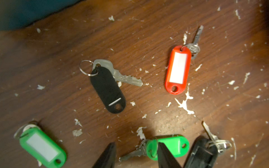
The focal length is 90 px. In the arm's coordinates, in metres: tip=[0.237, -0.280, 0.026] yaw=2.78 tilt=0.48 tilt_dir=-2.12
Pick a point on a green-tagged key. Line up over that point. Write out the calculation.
Green-tagged key: at (171, 143)
Going straight down, the gripper lands at: (134, 139)
Offset right in the image ~ 0.041 m
Offset up in the image ~ -0.004 m
Image right, in the arm's axes = (cos(yaw), sin(yaw)) = (cos(2.78), sin(2.78)) = (-0.935, 0.354)
Image up, in the arm's axes = (-sin(yaw), cos(yaw)) = (-0.354, -0.935)
Move = offset right * image right + offset up * image up = 0.041 * (-0.935, 0.354) + (-0.004) * (-0.354, -0.935) = (-0.037, 0.018) m
Target = tip + move = (0.237, -0.280) + (-0.037, 0.018) = (0.200, -0.262) m
Length of the move = sqrt((-0.037)**2 + 0.018**2) = 0.041 m
Lined up to begin with (within 0.02 m)? 0.041 >= 0.02, so no
